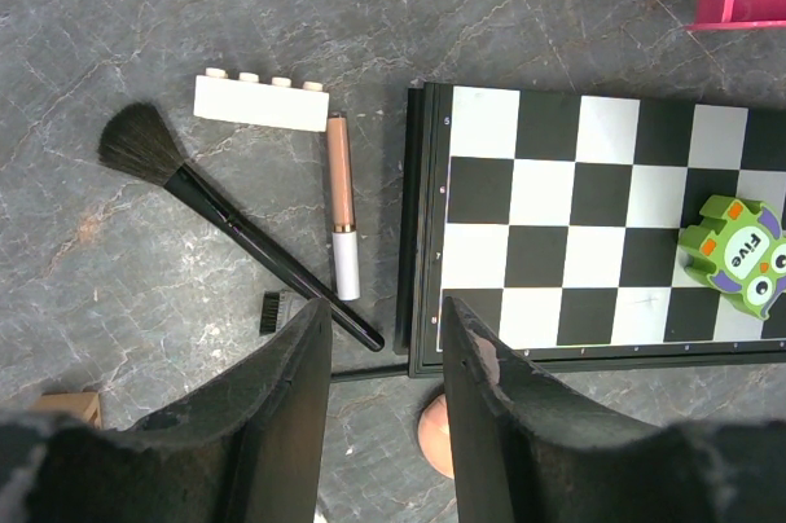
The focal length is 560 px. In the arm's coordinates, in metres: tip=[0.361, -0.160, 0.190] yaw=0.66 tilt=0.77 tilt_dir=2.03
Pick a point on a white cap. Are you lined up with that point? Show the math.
White cap: at (346, 267)
Where the gripper would land if lowered straight down: (329, 231)
Gap right in the image ≈ 0.008 m
Gap up in the image ≈ -0.020 m
Image right, in the arm's axes = (cos(yaw), sin(yaw)) = (cos(0.66), sin(0.66)) = (0.790, 0.613)
Image up, in the arm's axes = (-sin(yaw), cos(yaw)) = (-0.613, 0.790)
Move = gap right * image right + gap up * image up = 0.008 * (0.790, 0.613) + (-0.020) * (-0.613, 0.790) = (0.019, -0.011) m
New position = tip + move = (0.361, -0.160) + (0.019, -0.011) = (0.380, -0.171) m
Distance to move = sqrt(0.019^2 + (-0.011)^2) = 0.022 m
Lined up (within 0.02 m)? 0.022 >= 0.02, so no
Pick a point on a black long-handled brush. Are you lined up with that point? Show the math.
Black long-handled brush: at (224, 218)
Where the gripper would land if lowered straight down: (329, 231)
Gap right in the image ≈ -0.057 m
Gap up in the image ≈ 0.009 m
Image right, in the arm's axes = (cos(yaw), sin(yaw)) = (cos(0.66), sin(0.66)) = (0.790, 0.613)
Image up, in the arm's axes = (-sin(yaw), cos(yaw)) = (-0.613, 0.790)
Move = gap right * image right + gap up * image up = -0.057 * (0.790, 0.613) + 0.009 * (-0.613, 0.790) = (-0.051, -0.028) m
New position = tip + move = (0.361, -0.160) + (-0.051, -0.028) = (0.310, -0.188) m
Distance to move = sqrt((-0.051)^2 + (-0.028)^2) = 0.058 m
Lined up (within 0.02 m)? 0.058 >= 0.02, so no
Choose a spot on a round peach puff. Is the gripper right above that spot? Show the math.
Round peach puff: at (431, 435)
Where the gripper would land if lowered straight down: (329, 231)
Gap right in the image ≈ 0.060 m
Gap up in the image ≈ -0.129 m
Image right, in the arm's axes = (cos(yaw), sin(yaw)) = (cos(0.66), sin(0.66)) = (0.790, 0.613)
Image up, in the arm's axes = (-sin(yaw), cos(yaw)) = (-0.613, 0.790)
Move = gap right * image right + gap up * image up = 0.060 * (0.790, 0.613) + (-0.129) * (-0.613, 0.790) = (0.126, -0.065) m
New position = tip + move = (0.361, -0.160) + (0.126, -0.065) = (0.487, -0.225) m
Distance to move = sqrt(0.126^2 + (-0.065)^2) = 0.142 m
Lined up (within 0.02 m)? 0.142 >= 0.02, so no
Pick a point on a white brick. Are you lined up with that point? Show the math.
White brick: at (263, 99)
Where the gripper would land if lowered straight down: (329, 231)
Gap right in the image ≈ -0.034 m
Gap up in the image ≈ 0.069 m
Image right, in the arm's axes = (cos(yaw), sin(yaw)) = (cos(0.66), sin(0.66)) = (0.790, 0.613)
Image up, in the arm's axes = (-sin(yaw), cos(yaw)) = (-0.613, 0.790)
Move = gap right * image right + gap up * image up = -0.034 * (0.790, 0.613) + 0.069 * (-0.613, 0.790) = (-0.069, 0.034) m
New position = tip + move = (0.361, -0.160) + (-0.069, 0.034) = (0.292, -0.126) m
Distance to move = sqrt((-0.069)^2 + 0.034^2) = 0.077 m
Lined up (within 0.02 m)? 0.077 >= 0.02, so no
